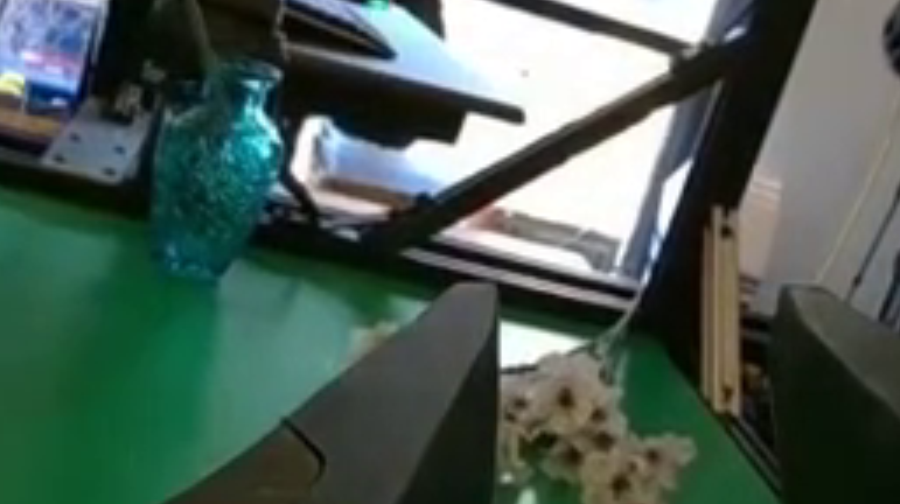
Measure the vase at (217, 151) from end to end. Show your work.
True span ≈ 13.1 cm
Edges: (217, 71), (217, 278)
Apparent span = 278 - 71 = 207 px
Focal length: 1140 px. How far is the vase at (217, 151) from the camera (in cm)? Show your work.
Depth = focal length * true span / apparent span = 1140 * 13.1 / 207 = 72.1 cm
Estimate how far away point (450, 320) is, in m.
0.094
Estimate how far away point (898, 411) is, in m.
0.082
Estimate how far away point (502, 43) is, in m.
3.621
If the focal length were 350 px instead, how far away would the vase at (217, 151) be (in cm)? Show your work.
Depth = focal length * true span / apparent span = 350 * 13.1 / 207 = 22.1 cm
